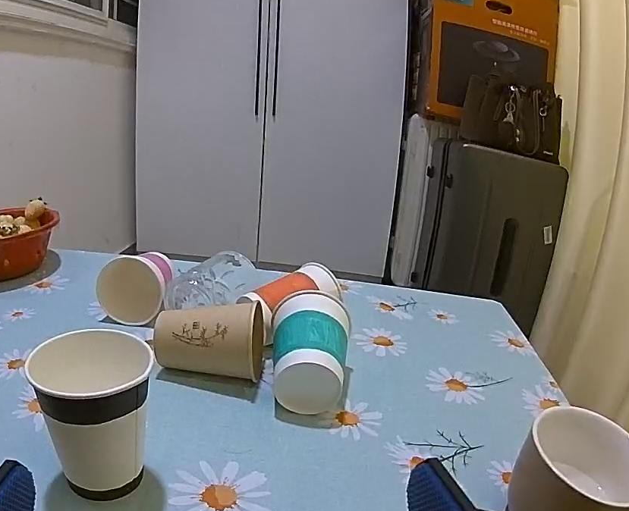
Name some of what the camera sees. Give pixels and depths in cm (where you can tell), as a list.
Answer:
- beige mug [580,490]: 20.6 cm
- blue daisy cloth [375,456]: 31.9 cm
- black band [96,415]
- clear glass [208,282]

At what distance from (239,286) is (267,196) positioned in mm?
1339

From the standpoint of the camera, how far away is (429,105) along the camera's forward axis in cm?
140.4

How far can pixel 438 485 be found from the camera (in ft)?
0.297

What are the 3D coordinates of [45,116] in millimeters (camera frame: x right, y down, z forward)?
(-732, -432, 1131)

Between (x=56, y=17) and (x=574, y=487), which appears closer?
(x=574, y=487)

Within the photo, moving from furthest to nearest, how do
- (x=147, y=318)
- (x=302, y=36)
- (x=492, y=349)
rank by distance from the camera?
(x=302, y=36) > (x=492, y=349) > (x=147, y=318)

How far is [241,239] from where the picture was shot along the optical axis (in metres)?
1.837

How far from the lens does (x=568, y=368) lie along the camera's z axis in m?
1.144

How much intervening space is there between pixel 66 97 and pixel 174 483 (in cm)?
132.6

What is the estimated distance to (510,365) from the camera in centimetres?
48.5

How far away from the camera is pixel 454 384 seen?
435 mm

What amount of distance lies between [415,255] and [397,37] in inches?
31.71

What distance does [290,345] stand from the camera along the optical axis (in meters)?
0.361

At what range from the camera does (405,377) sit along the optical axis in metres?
0.434

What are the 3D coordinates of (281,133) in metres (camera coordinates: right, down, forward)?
(-0.111, -0.461, 1.708)

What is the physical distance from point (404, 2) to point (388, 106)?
423 millimetres

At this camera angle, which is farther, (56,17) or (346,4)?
(346,4)
